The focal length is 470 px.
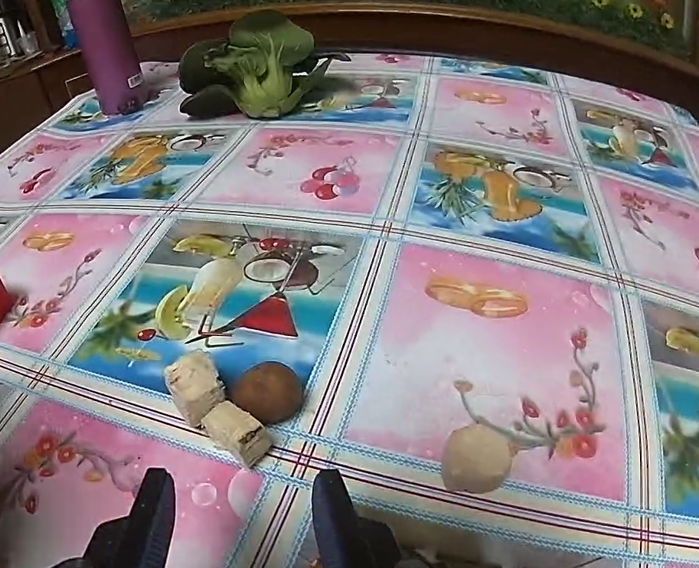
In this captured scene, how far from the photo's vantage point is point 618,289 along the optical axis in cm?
23.7

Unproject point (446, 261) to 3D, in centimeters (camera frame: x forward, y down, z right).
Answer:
(25.0, -1.3, 5.2)

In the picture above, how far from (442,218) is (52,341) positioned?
0.23 meters

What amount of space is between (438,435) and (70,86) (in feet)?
5.00

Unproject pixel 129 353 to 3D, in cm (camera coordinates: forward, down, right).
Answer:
(20.4, 3.1, -10.4)

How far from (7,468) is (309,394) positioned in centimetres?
13.8

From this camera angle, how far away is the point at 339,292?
23.2 cm

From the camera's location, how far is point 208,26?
1133 mm

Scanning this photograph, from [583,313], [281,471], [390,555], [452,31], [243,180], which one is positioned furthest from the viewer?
[452,31]

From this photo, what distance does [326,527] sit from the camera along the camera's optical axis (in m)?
0.09

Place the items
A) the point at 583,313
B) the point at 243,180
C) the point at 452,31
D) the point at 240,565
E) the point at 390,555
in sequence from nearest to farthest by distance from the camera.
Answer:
1. the point at 390,555
2. the point at 240,565
3. the point at 583,313
4. the point at 243,180
5. the point at 452,31

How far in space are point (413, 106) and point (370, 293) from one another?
0.867ft

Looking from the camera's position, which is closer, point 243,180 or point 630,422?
point 630,422

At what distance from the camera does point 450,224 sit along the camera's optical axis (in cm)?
27.5

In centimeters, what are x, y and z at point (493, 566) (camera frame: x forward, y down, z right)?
(13.4, 9.1, 5.4)

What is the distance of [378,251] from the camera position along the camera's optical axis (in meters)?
0.26

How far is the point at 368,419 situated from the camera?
17.9 centimetres

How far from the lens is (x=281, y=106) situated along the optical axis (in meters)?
0.40

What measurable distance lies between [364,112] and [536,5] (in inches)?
37.93

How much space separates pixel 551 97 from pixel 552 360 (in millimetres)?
344

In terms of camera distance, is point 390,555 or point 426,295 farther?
point 426,295

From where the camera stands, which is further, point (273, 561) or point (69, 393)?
point (69, 393)

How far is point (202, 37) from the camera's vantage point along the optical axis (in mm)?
1161
